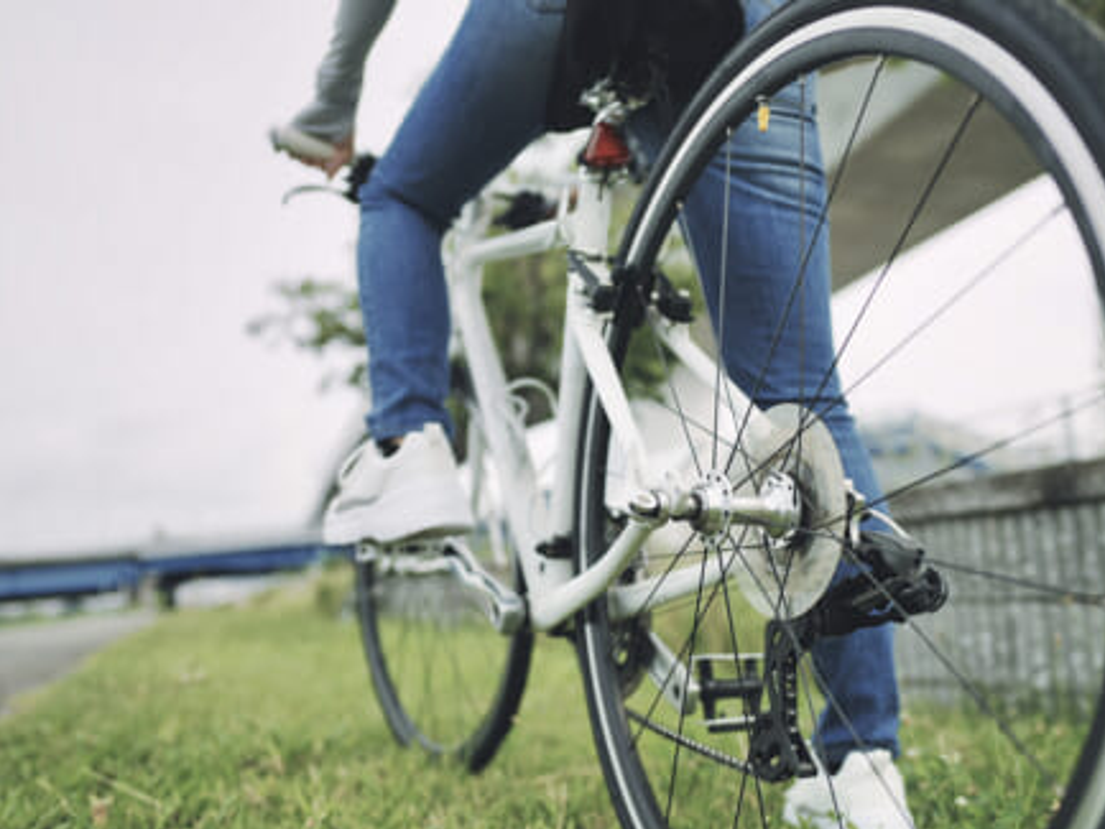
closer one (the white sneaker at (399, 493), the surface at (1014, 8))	The surface at (1014, 8).
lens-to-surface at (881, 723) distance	5 ft.
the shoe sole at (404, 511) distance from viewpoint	5 ft.
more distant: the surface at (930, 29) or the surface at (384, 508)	The surface at (384, 508).
